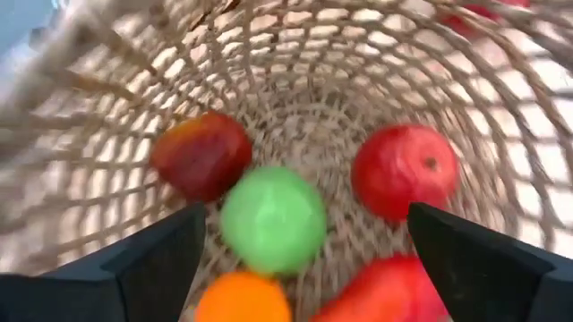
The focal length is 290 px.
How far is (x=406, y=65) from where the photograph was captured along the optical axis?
249mm

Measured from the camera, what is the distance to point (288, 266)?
0.205m

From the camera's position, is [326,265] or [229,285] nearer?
[229,285]

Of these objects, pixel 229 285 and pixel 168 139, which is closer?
pixel 229 285

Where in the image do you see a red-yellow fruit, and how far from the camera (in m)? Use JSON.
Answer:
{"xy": [201, 155], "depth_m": 0.239}

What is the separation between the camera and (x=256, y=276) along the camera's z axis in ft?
0.713

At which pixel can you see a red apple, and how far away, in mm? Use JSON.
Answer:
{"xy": [405, 170], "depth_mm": 209}

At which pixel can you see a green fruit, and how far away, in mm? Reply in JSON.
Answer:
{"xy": [273, 219], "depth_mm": 200}

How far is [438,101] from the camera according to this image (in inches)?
9.84

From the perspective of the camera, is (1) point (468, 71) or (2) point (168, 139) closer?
(1) point (468, 71)

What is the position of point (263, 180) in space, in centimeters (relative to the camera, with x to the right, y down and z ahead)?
(-1.5, 1.3, 21.5)

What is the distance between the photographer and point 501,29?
0.549 ft

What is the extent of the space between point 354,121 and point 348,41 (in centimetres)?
7.9

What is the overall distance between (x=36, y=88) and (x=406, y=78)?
0.849 feet

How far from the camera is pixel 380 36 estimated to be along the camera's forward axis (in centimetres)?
23.3

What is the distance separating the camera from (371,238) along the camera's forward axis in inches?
10.28

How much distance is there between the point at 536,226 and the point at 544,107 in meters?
0.083

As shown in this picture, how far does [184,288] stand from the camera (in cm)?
8.6

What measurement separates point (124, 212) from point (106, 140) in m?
0.067

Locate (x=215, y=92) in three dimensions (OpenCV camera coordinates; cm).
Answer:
(-6.9, -7.1, 29.1)
